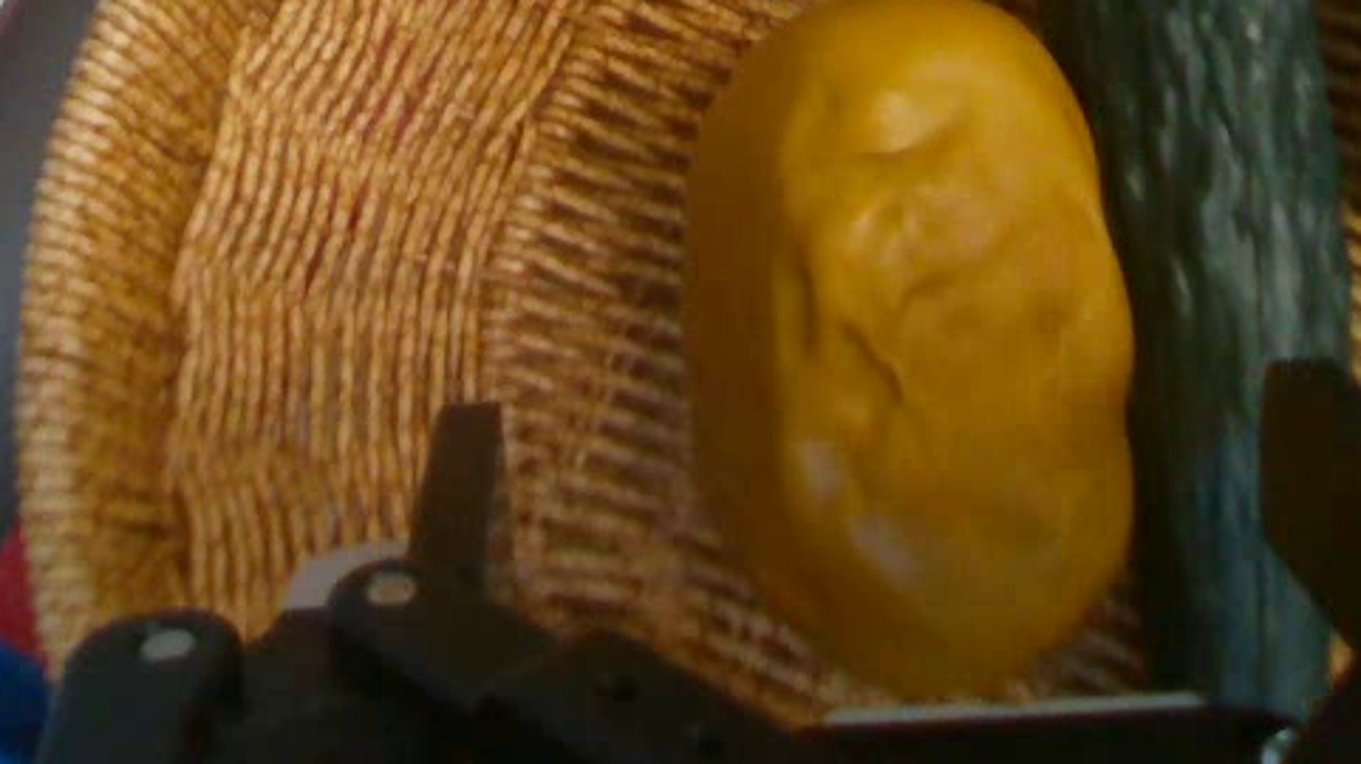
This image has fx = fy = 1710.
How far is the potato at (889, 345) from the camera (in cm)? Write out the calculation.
Physical size: about 5.9 cm
Endpoints: (685, 361), (1131, 327)
Size in the image = sqrt((1131 - 685)^2 + (361 - 327)^2) = 447 px
Depth = focal length * physical size / size in the image = 1710 * 5.9 / 447 = 22.6 cm
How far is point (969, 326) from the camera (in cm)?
21.5
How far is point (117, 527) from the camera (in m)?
0.224
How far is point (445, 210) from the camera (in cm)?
27.7
